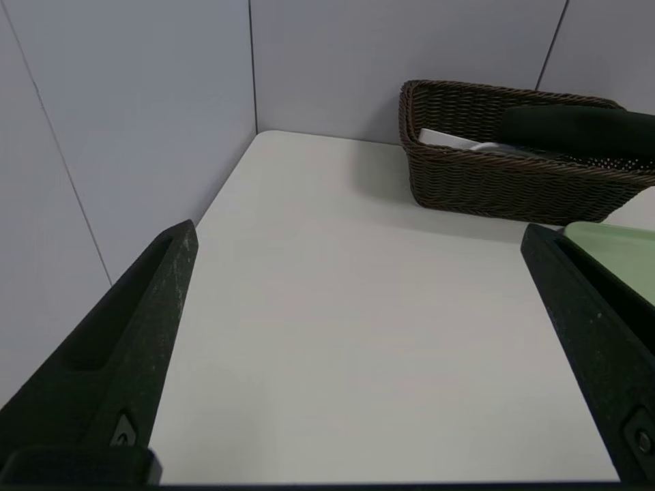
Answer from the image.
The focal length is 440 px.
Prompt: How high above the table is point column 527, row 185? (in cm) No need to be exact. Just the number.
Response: 6

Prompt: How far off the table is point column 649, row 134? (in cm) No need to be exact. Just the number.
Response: 13

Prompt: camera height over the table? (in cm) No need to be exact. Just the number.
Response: 32

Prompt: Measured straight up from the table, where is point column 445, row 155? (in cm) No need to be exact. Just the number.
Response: 10

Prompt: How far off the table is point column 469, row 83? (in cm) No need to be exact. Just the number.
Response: 11

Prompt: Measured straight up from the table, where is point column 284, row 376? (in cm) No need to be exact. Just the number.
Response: 0

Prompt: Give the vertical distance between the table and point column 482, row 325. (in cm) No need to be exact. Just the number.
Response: 0

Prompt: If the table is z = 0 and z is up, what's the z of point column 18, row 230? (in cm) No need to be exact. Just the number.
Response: 15

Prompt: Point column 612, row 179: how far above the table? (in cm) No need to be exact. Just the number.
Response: 9

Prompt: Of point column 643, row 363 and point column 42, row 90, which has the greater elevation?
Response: point column 643, row 363

